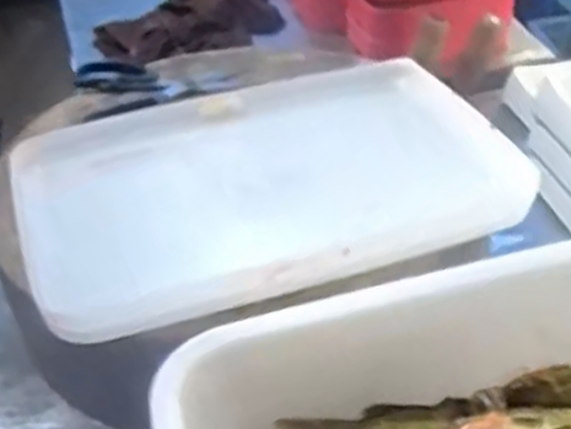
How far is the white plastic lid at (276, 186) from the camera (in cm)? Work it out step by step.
Edge pixels: (28, 288), (533, 162)
Real size ~ 40.0 cm
Apparent size = sqrt((533 - 28)**2 + (288 - 162)**2) = 520 px
Focal length ~ 890 px
Depth = focal length * real size / apparent size = 890 * 40.0 / 520 = 68.5 cm
